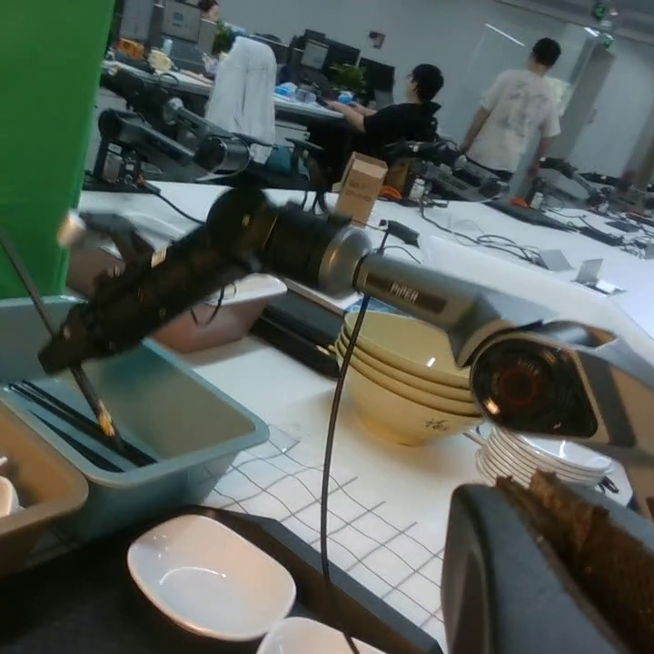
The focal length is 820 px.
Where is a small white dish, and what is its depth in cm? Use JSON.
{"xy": [205, 575], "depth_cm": 68.1}
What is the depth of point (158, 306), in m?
0.69
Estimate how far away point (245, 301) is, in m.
1.14
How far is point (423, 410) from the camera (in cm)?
99.4
